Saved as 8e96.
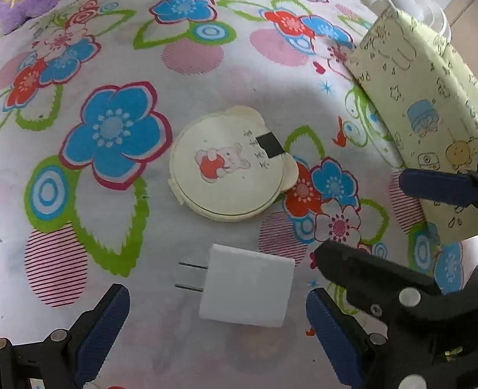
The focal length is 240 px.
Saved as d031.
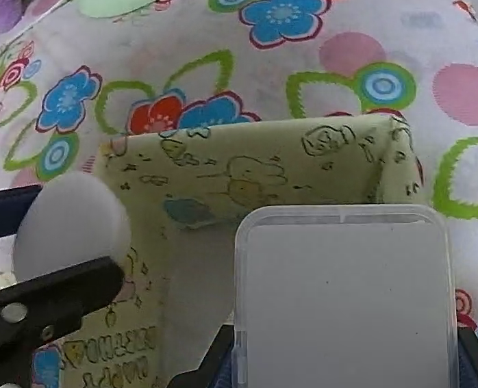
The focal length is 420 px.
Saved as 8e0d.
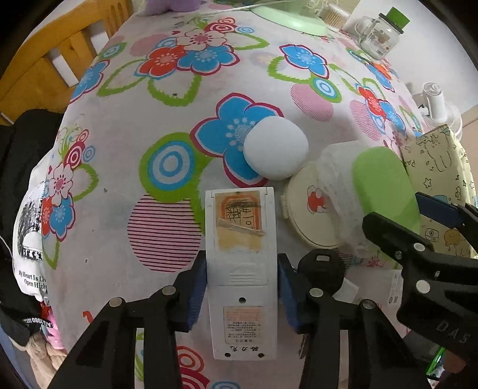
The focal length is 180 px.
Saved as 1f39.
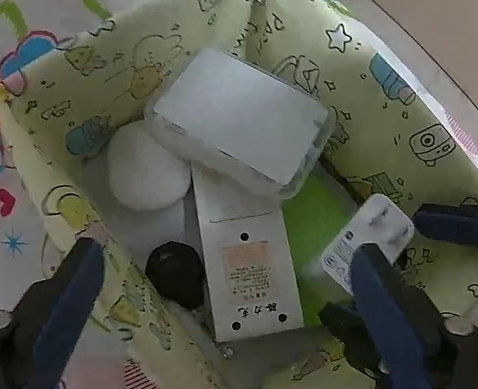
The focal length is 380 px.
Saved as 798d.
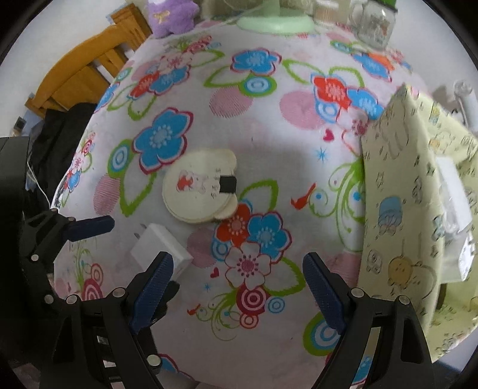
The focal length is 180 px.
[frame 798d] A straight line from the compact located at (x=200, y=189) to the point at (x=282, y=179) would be 3 in long.
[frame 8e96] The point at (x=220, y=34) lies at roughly 8 in from the camera.
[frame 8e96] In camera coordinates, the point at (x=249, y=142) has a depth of 6 in.
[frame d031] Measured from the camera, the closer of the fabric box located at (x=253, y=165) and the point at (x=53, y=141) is the fabric box located at (x=253, y=165).
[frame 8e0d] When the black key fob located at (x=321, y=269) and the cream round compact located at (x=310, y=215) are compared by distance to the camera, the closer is the black key fob.
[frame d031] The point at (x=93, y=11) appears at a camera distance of 18 in.
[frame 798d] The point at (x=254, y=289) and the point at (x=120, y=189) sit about 7 in from each other.
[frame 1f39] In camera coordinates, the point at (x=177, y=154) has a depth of 8 in.
